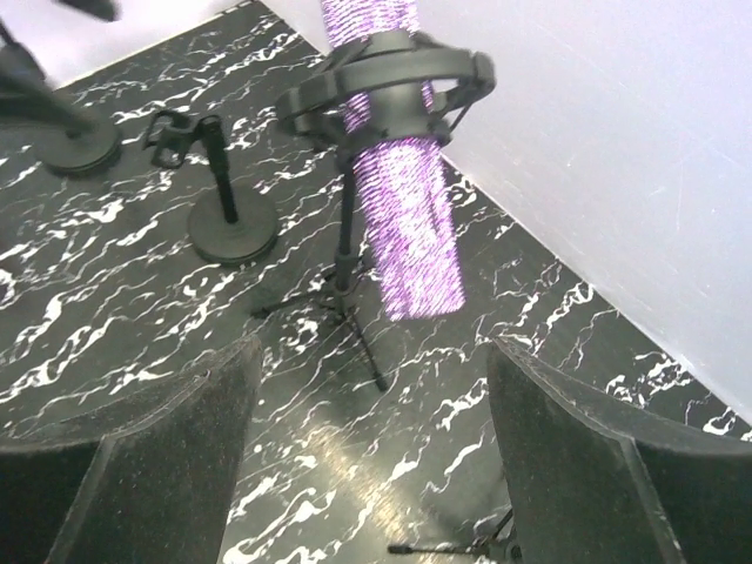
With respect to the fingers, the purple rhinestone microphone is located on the right.
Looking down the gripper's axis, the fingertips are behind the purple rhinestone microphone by 3 inches.
